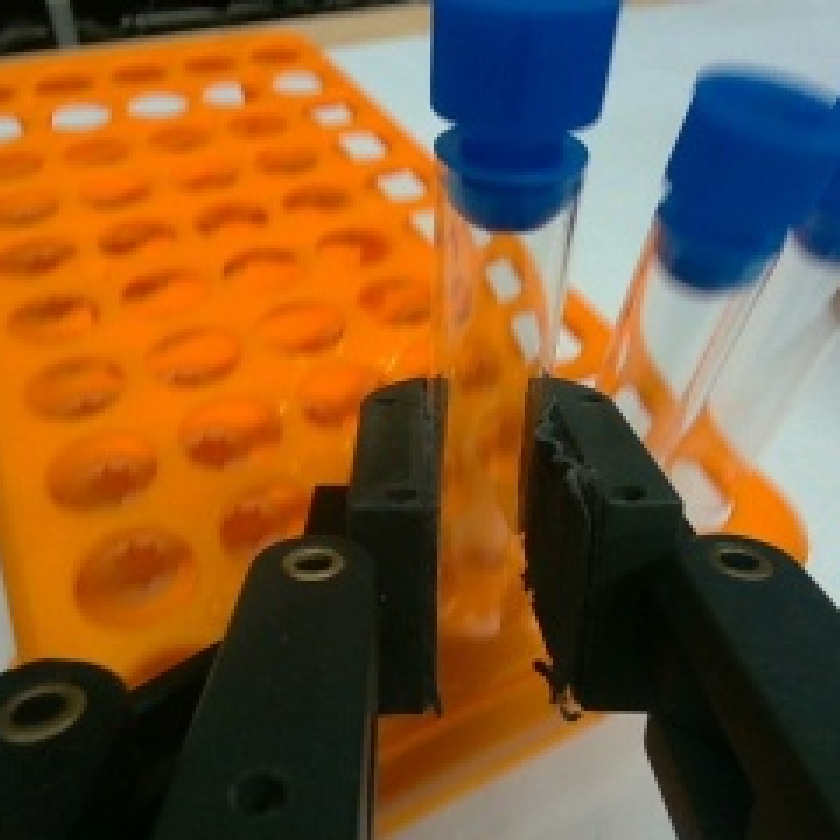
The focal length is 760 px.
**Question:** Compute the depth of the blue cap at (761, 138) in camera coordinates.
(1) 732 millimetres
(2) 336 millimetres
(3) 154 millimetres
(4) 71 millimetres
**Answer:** 4

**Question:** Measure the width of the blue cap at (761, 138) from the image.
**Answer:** 15 millimetres.

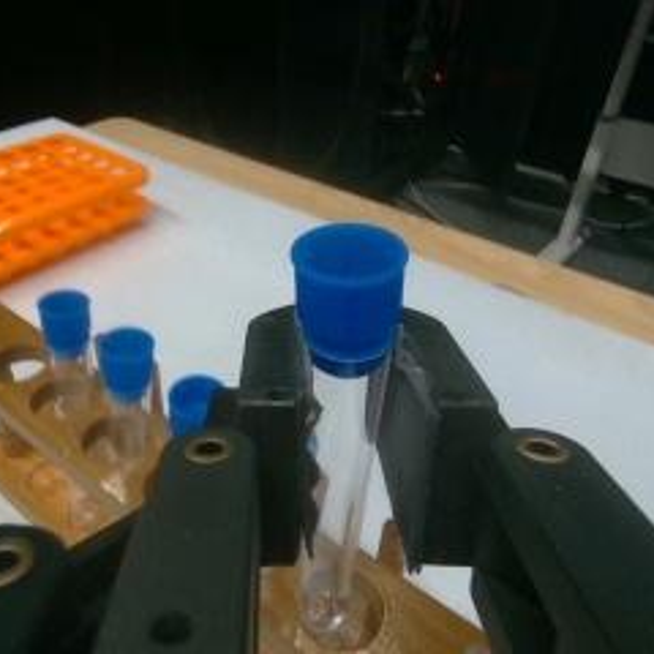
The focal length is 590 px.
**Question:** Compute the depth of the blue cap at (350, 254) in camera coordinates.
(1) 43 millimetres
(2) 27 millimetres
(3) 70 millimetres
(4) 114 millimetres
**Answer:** 3

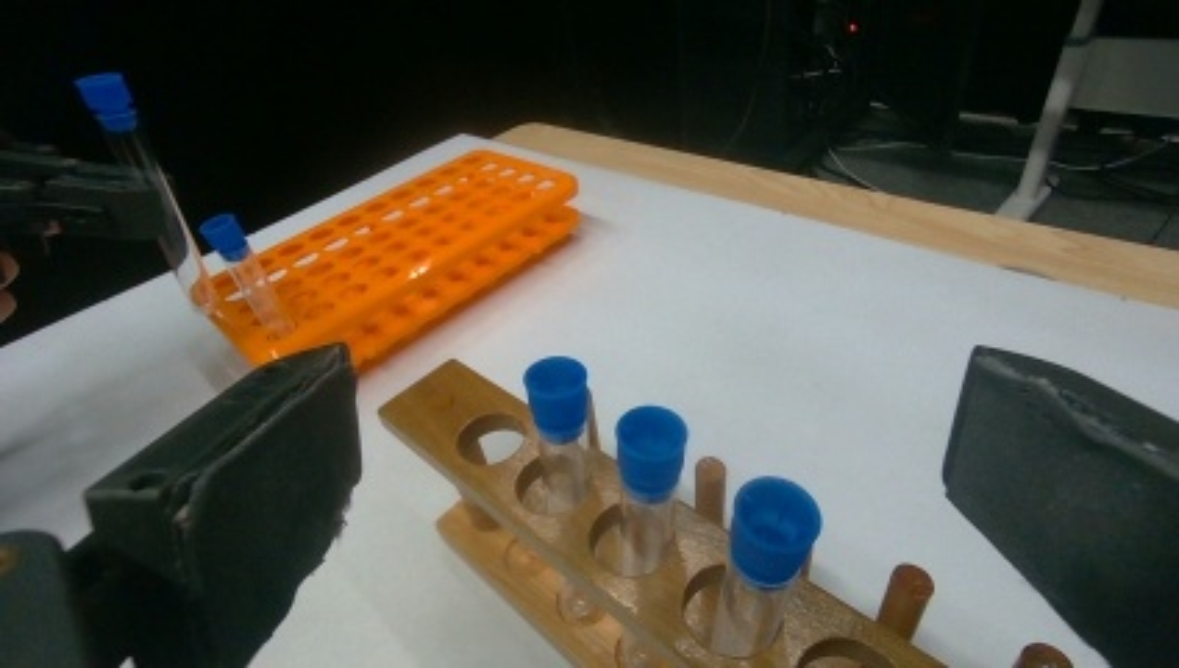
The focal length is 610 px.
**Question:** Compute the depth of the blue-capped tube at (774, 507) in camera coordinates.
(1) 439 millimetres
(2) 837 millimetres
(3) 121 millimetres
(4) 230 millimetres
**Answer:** 3

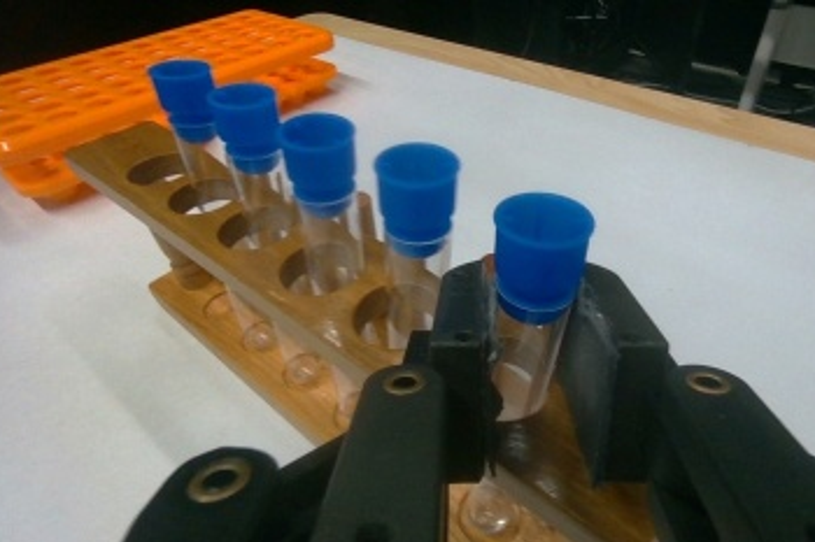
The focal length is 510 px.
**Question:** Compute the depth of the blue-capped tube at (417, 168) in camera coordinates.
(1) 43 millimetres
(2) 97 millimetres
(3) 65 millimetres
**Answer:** 2

